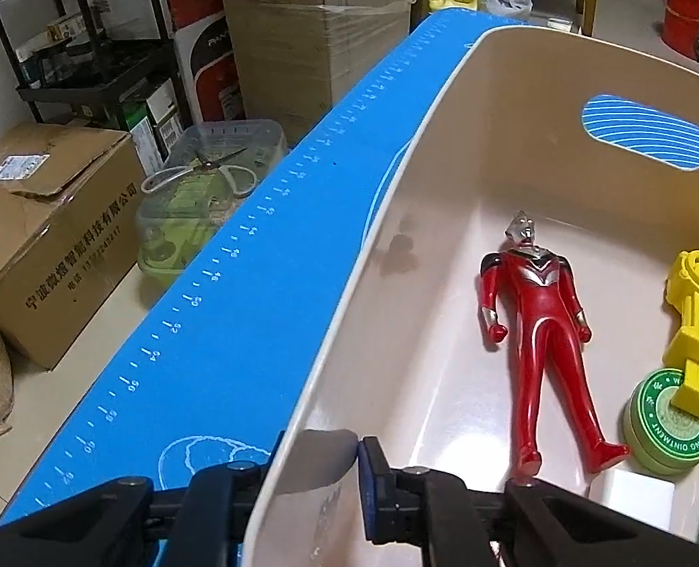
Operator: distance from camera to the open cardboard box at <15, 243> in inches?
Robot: 25.1 in
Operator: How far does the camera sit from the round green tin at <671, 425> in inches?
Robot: 7.2 in
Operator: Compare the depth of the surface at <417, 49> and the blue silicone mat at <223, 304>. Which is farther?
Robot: the surface at <417, 49>
